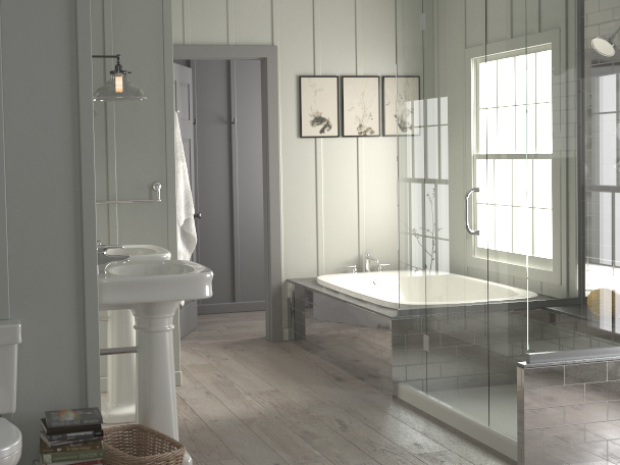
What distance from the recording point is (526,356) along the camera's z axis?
4.16 metres

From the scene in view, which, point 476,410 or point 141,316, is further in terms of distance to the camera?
point 476,410

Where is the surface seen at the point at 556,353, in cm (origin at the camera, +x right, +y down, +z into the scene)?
(107, 53, 418)

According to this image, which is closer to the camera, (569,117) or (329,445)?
(569,117)

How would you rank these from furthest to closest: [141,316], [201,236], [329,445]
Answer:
[201,236], [329,445], [141,316]

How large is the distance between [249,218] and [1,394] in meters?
4.83

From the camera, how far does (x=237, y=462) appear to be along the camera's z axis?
163 inches

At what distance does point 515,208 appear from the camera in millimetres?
4179

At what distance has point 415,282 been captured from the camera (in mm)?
5070

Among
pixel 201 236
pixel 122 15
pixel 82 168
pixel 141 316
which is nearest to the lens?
pixel 82 168

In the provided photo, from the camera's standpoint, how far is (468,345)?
15.1 ft

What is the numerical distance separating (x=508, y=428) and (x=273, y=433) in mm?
1113

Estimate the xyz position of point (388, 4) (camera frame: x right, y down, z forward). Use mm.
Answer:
(589, -1736, 6938)

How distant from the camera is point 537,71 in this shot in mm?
4067

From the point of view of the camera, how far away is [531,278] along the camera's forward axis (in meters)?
4.13

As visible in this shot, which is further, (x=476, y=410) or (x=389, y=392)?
(x=389, y=392)

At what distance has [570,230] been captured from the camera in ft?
13.7

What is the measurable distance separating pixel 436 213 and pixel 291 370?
1.66 m

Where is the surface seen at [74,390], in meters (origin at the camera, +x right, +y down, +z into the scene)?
(-0.93, 0.62, 3.50)

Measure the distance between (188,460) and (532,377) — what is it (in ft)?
5.09

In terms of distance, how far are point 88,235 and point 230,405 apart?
1919mm

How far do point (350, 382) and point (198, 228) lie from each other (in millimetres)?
2715

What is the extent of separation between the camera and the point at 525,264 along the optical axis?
13.6 feet
